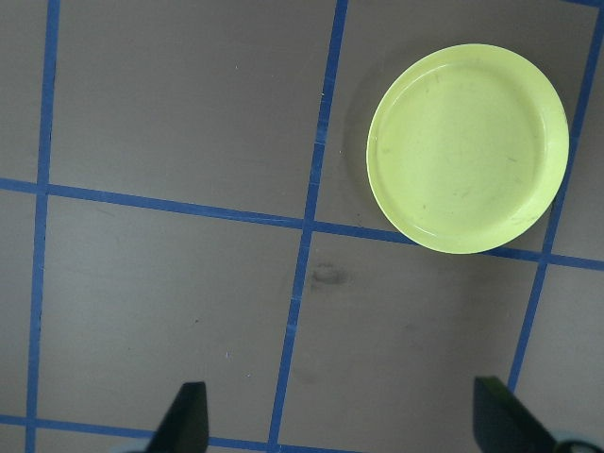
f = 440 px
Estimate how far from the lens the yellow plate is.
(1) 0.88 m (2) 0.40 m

(2) 0.40 m

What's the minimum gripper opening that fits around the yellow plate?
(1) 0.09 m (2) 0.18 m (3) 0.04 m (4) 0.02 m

(2) 0.18 m

